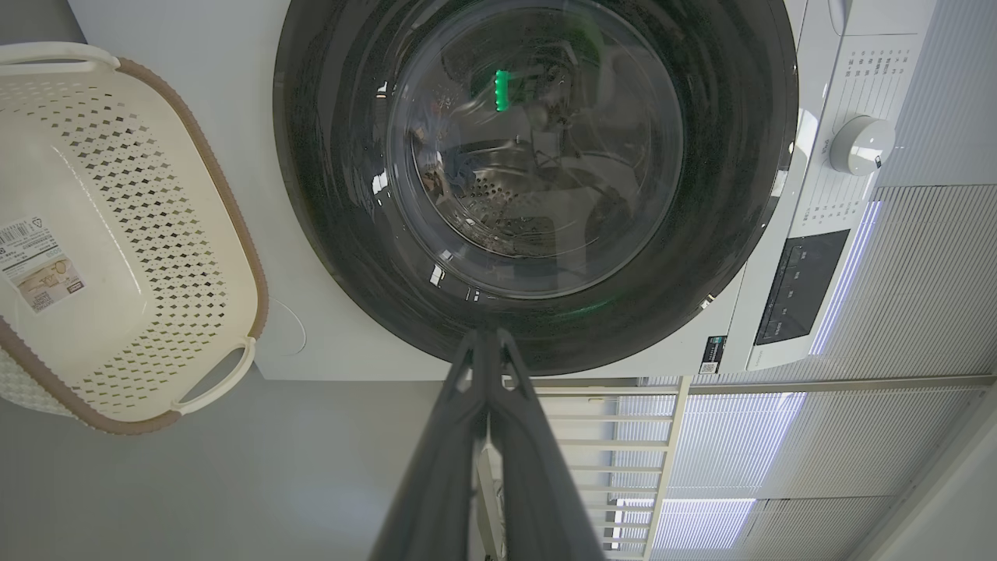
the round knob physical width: 4.7 cm.
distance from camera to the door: 41.4 cm.
